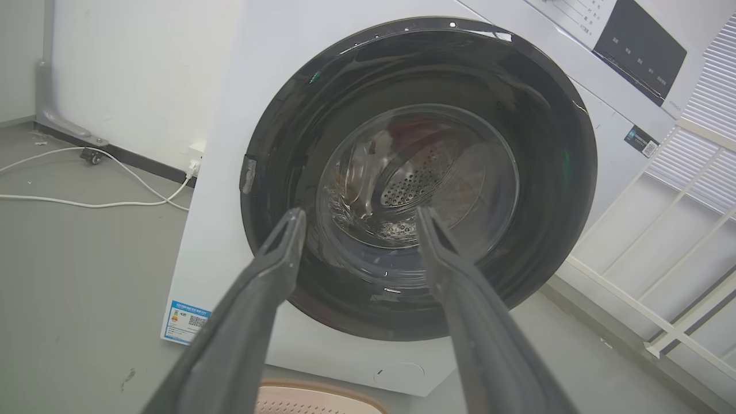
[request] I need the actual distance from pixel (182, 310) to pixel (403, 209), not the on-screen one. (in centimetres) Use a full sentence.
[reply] Measured point to point, pixel (182, 310) and pixel (403, 209) are 44.3 cm apart.
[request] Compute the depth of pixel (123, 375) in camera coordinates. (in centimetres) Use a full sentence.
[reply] In camera coordinates, pixel (123, 375) has a depth of 48.4 cm.
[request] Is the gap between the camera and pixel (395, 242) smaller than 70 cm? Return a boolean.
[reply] true
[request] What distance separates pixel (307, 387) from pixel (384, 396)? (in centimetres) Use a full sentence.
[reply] Between pixel (307, 387) and pixel (384, 396), the distance is 29.2 cm.
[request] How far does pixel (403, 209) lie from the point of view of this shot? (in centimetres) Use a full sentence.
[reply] The depth of pixel (403, 209) is 48.0 cm.
